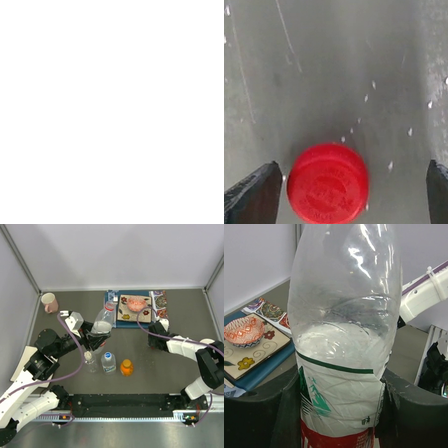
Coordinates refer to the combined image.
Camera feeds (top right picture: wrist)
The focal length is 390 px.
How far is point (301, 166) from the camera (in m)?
0.145
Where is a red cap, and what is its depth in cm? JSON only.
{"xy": [326, 184], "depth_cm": 14.5}
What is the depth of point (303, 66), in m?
0.148
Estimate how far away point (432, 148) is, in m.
0.154
